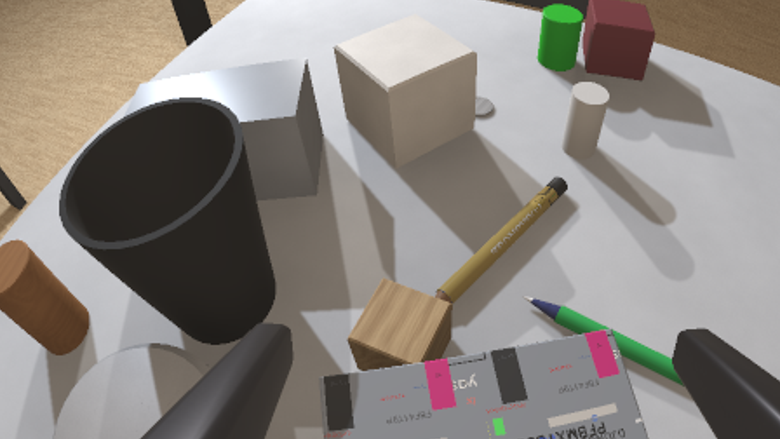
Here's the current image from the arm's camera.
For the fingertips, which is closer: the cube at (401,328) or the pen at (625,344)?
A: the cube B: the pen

A: the cube

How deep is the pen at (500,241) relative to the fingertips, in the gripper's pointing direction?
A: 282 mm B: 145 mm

B: 145 mm

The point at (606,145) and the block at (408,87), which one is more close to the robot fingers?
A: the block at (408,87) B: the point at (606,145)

A: the block at (408,87)

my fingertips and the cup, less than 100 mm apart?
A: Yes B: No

B: No

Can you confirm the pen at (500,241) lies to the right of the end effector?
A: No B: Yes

B: Yes

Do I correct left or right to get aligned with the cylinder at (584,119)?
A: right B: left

A: right

